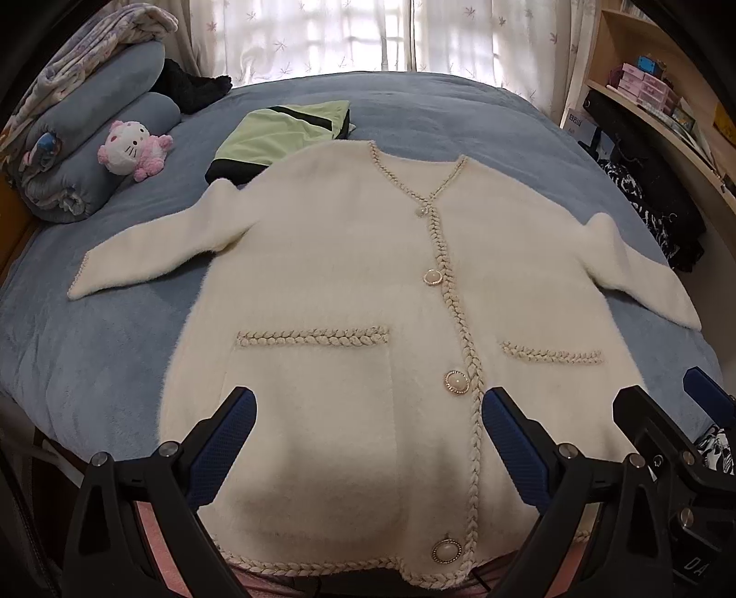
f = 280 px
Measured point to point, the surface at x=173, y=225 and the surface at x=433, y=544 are 54 centimetres apart.
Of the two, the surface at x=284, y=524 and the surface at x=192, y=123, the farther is the surface at x=192, y=123.
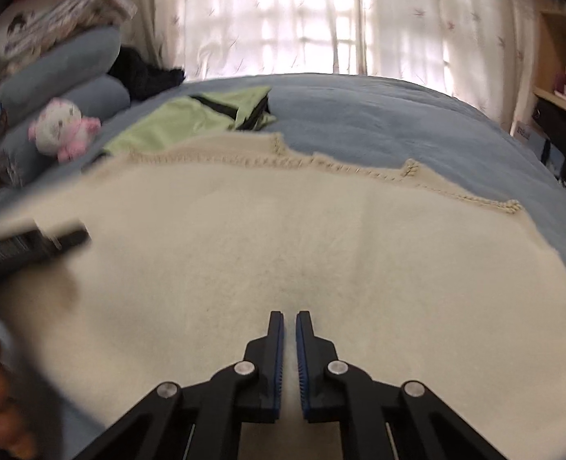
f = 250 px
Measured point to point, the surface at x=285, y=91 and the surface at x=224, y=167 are 50 centimetres apart.
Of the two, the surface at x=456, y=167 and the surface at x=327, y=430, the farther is the surface at x=456, y=167.
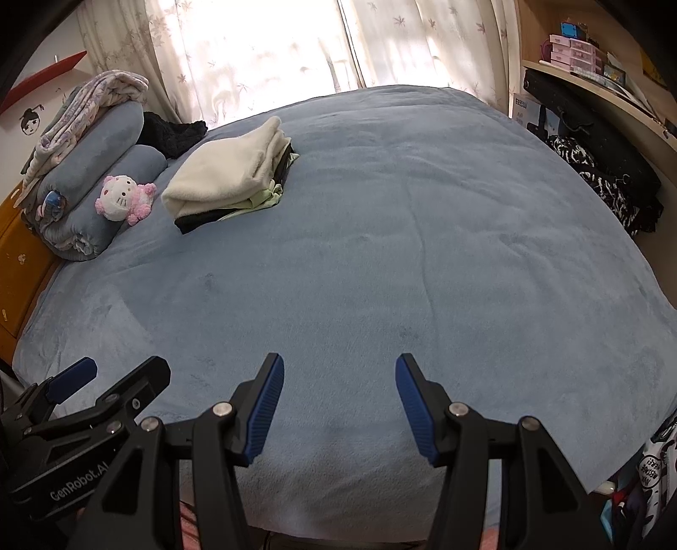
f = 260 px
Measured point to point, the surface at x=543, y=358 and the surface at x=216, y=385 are 37 centimetres apart.
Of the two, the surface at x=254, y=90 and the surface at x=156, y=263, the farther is the surface at x=254, y=90.
